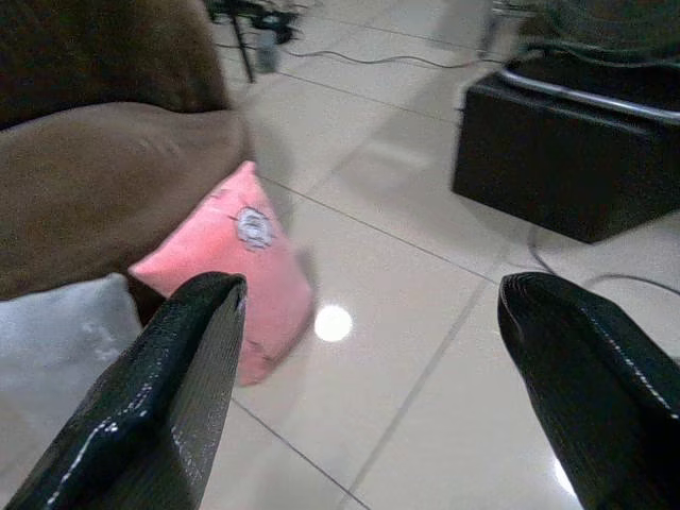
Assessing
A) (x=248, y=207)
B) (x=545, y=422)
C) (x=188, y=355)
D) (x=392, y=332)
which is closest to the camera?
(x=188, y=355)

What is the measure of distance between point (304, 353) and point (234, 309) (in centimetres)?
80.0

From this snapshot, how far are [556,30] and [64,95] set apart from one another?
3.368 ft

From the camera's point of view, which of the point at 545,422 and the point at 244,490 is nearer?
the point at 545,422

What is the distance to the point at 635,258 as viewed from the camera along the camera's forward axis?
2.988ft

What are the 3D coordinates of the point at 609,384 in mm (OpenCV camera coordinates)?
(40, 20, 64)

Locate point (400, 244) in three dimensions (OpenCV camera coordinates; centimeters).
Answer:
(14.2, -1.6, 102.0)

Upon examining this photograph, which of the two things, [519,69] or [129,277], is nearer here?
[129,277]

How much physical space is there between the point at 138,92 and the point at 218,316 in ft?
3.201

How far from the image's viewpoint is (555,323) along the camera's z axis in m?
0.078

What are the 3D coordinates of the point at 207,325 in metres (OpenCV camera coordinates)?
(-0.022, 0.012, 0.072)

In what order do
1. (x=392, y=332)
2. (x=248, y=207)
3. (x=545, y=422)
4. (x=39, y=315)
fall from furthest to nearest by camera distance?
(x=392, y=332)
(x=248, y=207)
(x=39, y=315)
(x=545, y=422)

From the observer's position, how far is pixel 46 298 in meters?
0.581

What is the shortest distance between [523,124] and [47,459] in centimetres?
96.2

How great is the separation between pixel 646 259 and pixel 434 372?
52.2 cm

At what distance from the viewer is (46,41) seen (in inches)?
34.20

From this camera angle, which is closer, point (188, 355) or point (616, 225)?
point (188, 355)

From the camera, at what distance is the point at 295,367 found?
0.852m

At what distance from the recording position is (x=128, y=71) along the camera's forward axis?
874mm

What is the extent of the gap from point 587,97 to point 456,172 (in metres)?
0.332

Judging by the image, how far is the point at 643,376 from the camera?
0.061m

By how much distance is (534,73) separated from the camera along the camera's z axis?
0.868m

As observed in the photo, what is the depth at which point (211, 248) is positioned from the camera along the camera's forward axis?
652 millimetres
